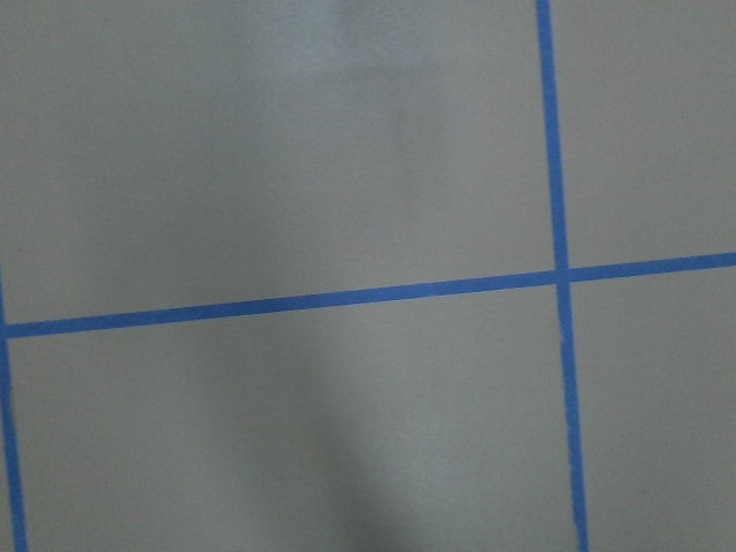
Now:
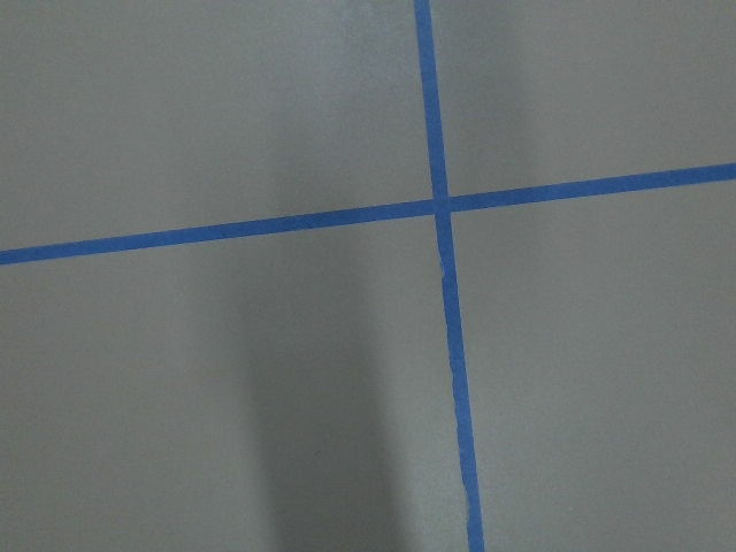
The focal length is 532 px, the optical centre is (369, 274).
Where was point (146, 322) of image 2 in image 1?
[278, 383]
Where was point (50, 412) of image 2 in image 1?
[177, 473]
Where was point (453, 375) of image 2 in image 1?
[568, 427]
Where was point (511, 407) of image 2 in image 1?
[617, 454]
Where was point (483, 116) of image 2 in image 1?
[599, 196]
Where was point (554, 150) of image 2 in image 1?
[659, 228]
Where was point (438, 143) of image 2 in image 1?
[559, 219]
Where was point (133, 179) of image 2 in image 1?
[266, 245]
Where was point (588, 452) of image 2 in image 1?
[680, 490]
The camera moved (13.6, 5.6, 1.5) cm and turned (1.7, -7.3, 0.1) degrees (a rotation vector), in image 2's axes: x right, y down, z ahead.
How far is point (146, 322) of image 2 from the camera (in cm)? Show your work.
Match in image 1: (278, 383)
Lens distortion: small
Corrected for the turn = (278, 383) rotated by (-1.7, 7.3, -0.1) degrees = (346, 398)
Shift in x = 346 − 146 = 200 px
Pixels from centre = 346 − 369 = -23 px
Depth = (focal length × move right − pixels from centre × move ahead) / shift = (532 × 13.6 − (-23) × 1.5) / 200 = (7235.2 − (-34.5)) / 200 = 7269.7 / 200 = 36.3 cm
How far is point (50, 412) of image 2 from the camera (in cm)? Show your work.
Match in image 1: (177, 473)
Lens distortion: small
Corrected for the turn = (177, 473) rotated by (-1.7, 7.3, -0.1) degrees = (249, 484)
Shift in x = 249 − 50 = 199 px
Pixels from centre = 249 − 369 = -120 px
Depth = (focal length × move right − pixels from centre × move ahead) / shift = (532 × 13.6 − (-120) × 1.5) / 199 = (7235.2 − (-180)) / 199 = 7415.2 / 199 = 37.3 cm
